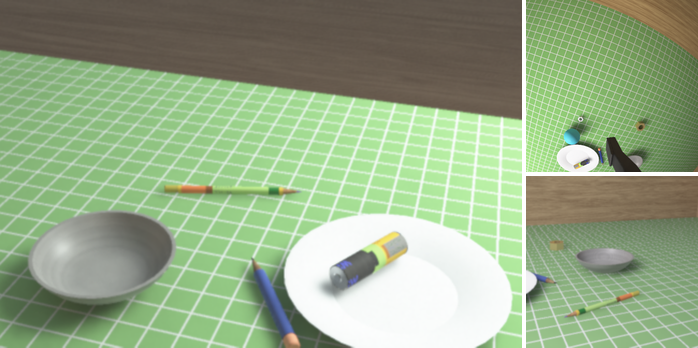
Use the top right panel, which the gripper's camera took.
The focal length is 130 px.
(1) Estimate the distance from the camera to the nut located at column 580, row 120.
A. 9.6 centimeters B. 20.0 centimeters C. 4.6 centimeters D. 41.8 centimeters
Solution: D
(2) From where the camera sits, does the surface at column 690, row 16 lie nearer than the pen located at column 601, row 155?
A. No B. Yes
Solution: B
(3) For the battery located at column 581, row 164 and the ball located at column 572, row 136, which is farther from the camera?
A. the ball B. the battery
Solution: B
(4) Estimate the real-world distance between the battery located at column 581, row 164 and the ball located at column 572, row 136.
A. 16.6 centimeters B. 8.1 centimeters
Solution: A
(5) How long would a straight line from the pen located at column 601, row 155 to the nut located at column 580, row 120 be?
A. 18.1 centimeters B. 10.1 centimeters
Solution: A
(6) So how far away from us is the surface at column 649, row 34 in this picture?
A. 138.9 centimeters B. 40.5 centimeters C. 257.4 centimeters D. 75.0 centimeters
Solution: B
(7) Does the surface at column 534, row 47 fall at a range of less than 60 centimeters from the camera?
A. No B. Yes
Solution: B
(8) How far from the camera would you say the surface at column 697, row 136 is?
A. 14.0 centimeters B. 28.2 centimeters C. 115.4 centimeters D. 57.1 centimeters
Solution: D
